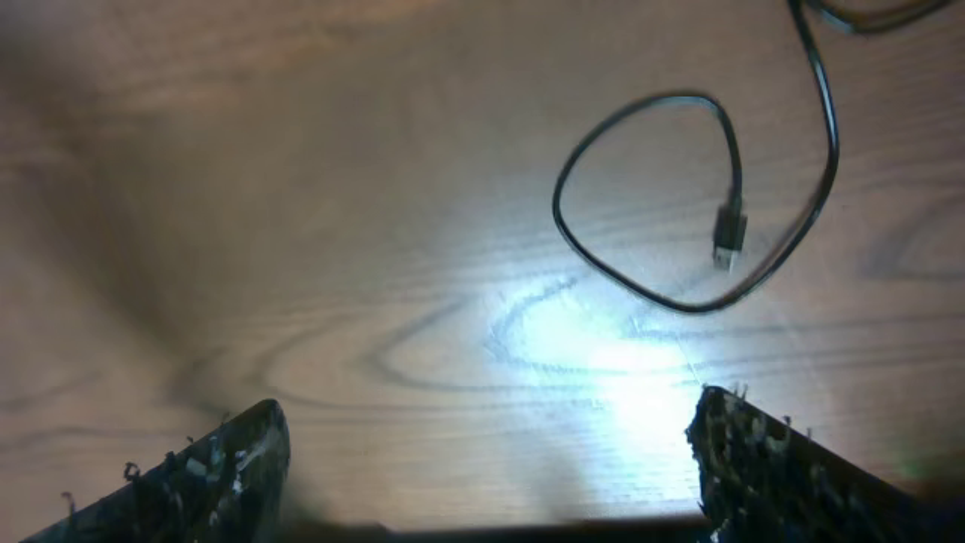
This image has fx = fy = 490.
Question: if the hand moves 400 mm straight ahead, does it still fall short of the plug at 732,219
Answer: no

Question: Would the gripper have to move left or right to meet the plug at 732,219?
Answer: right

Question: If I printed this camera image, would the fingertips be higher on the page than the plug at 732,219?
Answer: no

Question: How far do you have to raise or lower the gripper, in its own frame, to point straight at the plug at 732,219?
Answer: down: 21 mm

